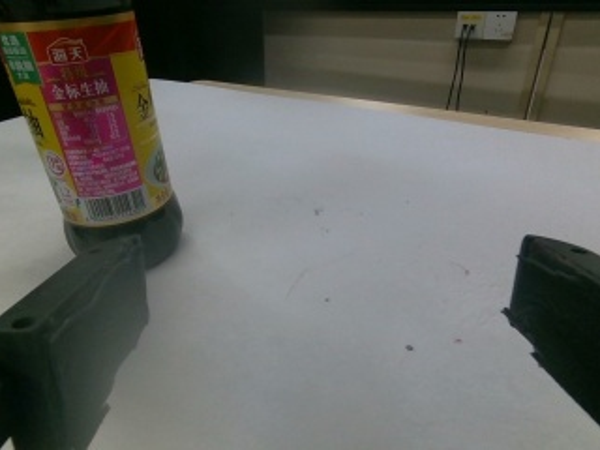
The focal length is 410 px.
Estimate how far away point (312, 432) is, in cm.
14.7
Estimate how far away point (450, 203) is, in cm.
28.1
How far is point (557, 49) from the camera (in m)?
1.218
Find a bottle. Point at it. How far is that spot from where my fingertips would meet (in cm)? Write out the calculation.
Where the fingertips would meet: pixel (322, 248), depth: about 11.2 cm
Bottle: pixel (94, 120), depth: about 18.6 cm
Forward = object depth - fingertip depth = 18.6 - 11.2 = 7.4 cm
Right of the fingertips: about -9.8 cm
Down from the fingertips: about -5.4 cm
Straight-line distance = sqrt(forward^2 + right^2 + down^2) = sqrt(7.4^2 + (-9.8)^2 + (-5.4)^2) = 13.4 cm
